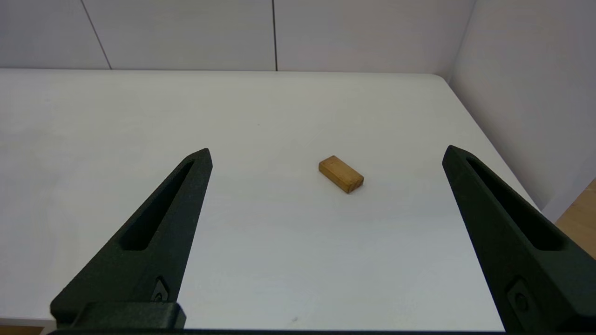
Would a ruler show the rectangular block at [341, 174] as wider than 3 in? no
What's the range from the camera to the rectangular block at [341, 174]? It's about 0.393 m away.
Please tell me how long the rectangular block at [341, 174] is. Approximately 0.061 m.
